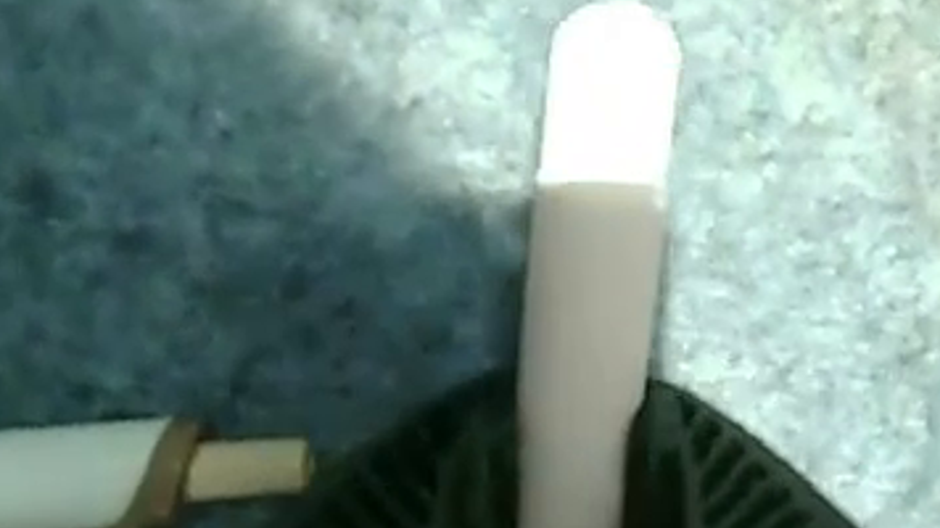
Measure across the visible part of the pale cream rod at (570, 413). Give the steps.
True span ~ 1.1 cm
Opposite edges: (518, 408), (631, 419)
Apparent span = sqrt((631 - 518)**2 + (419 - 408)**2) = 114 px
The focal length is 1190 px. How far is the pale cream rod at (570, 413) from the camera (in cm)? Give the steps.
Distance = focal length * true span / apparent span = 1190 * 1.1 / 114 = 11.5 cm
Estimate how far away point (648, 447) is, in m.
0.11
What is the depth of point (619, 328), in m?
0.11
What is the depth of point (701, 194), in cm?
11.2
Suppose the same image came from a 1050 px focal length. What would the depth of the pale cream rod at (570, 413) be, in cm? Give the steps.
Distance = focal length * true span / apparent span = 1050 * 1.1 / 114 = 10.1 cm
